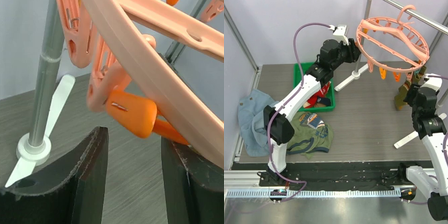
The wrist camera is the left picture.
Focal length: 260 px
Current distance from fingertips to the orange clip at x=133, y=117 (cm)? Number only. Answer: 4.1
